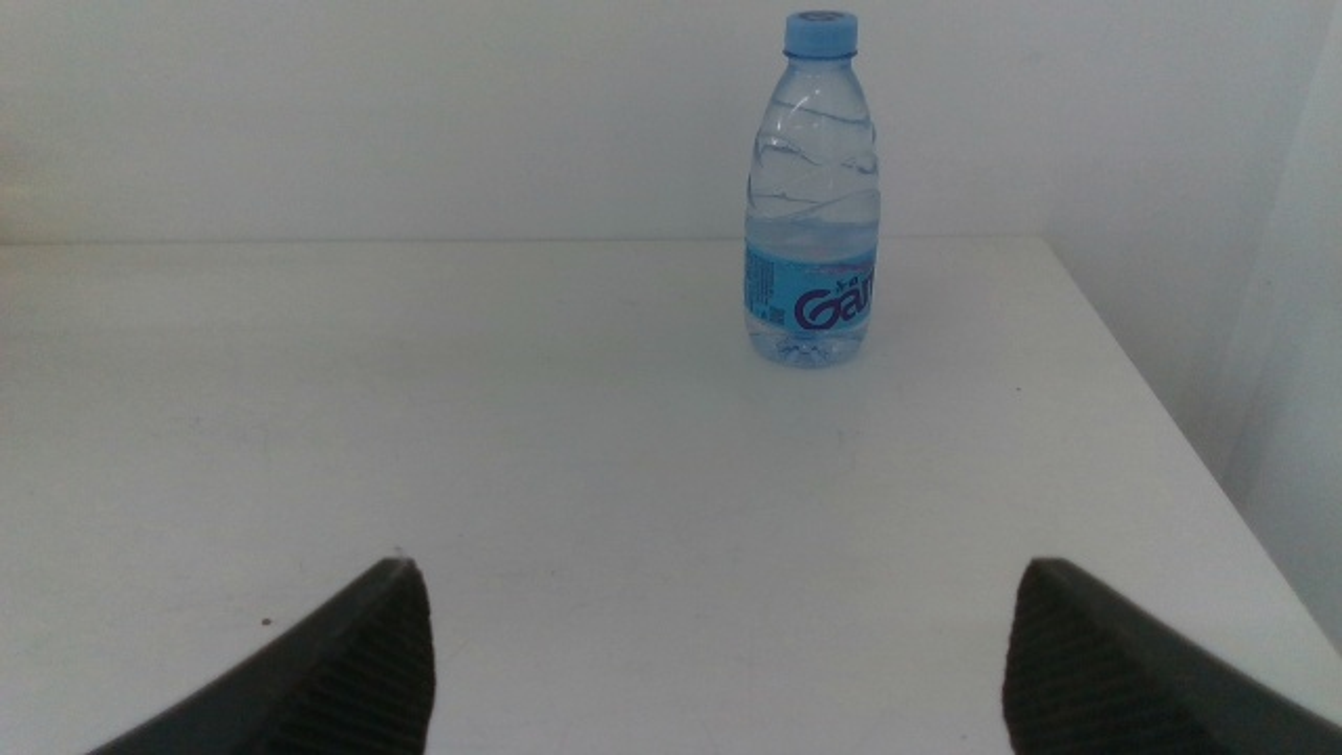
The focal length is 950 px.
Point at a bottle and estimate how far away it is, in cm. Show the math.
Pixel: (812, 189)
Opposite edges: (749, 184), (877, 192)
Size in the image = √((877 − 749)² + (192 − 184)²) = 128 px
True size ≈ 6.0 cm
Distance = focal length × true size ÷ size in the image = 950 × 6.0 ÷ 128 = 44.5 cm
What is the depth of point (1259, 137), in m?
0.580
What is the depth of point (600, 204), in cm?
61.6
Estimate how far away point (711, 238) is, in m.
0.627
